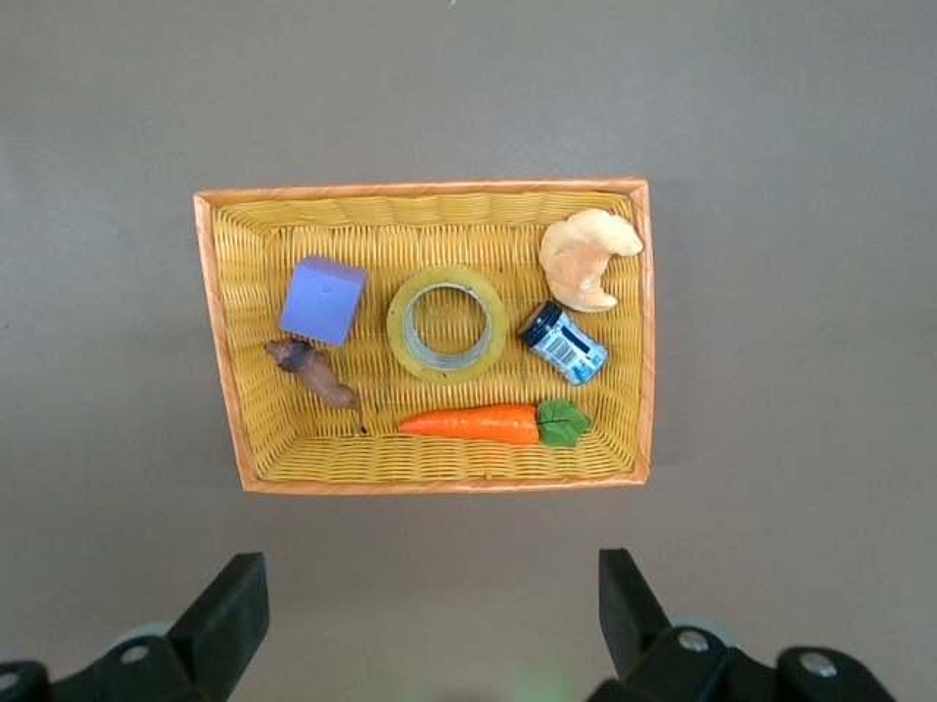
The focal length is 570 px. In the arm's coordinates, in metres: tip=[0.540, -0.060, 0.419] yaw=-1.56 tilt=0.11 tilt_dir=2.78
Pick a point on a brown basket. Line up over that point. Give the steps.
Brown basket: at (391, 230)
Going straight down, the gripper lands at: (472, 325)
Error right in the image: about -0.077 m
Error up in the image: about 0.094 m
Image right, in the arm's axes = (cos(yaw), sin(yaw)) = (cos(-1.56), sin(-1.56)) = (0.011, -1.000)
Image up, in the arm's axes = (-sin(yaw), cos(yaw)) = (1.000, 0.011)
Move = error right * image right + error up * image up = -0.077 * (0.011, -1.000) + 0.094 * (1.000, 0.011) = (0.093, 0.078) m
Goal = tip + move = (0.540, -0.060) + (0.093, 0.078) = (0.633, 0.018) m
Distance to move = sqrt(0.093^2 + 0.078^2) = 0.121 m
Lined up before the move (within 0.02 m)? 0.121 >= 0.02, so no
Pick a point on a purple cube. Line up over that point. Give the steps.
Purple cube: at (324, 296)
Going straight down, the gripper lands at: (472, 325)
Error right in the image: about -0.130 m
Error up in the image: about 0.038 m
Image right, in the arm's axes = (cos(yaw), sin(yaw)) = (cos(-1.56), sin(-1.56)) = (0.011, -1.000)
Image up, in the arm's axes = (-sin(yaw), cos(yaw)) = (1.000, 0.011)
Move = error right * image right + error up * image up = -0.130 * (0.011, -1.000) + 0.038 * (1.000, 0.011) = (0.037, 0.130) m
Goal = tip + move = (0.540, -0.060) + (0.037, 0.130) = (0.577, 0.070) m
Distance to move = sqrt(0.037^2 + 0.130^2) = 0.135 m
Lined up before the move (within 0.02 m)? 0.135 >= 0.02, so no
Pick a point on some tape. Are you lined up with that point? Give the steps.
Tape: at (444, 369)
Going straight down, the gripper lands at: (472, 325)
Error right in the image: about -0.026 m
Error up in the image: about -0.035 m
Image right, in the arm's axes = (cos(yaw), sin(yaw)) = (cos(-1.56), sin(-1.56)) = (0.011, -1.000)
Image up, in the arm's axes = (-sin(yaw), cos(yaw)) = (1.000, 0.011)
Move = error right * image right + error up * image up = -0.026 * (0.011, -1.000) + (-0.035) * (1.000, 0.011) = (-0.035, 0.026) m
Goal = tip + move = (0.540, -0.060) + (-0.035, 0.026) = (0.505, -0.034) m
Distance to move = sqrt((-0.035)^2 + 0.026^2) = 0.044 m
Lined up (within 0.02 m)? 0.044 >= 0.02, so no
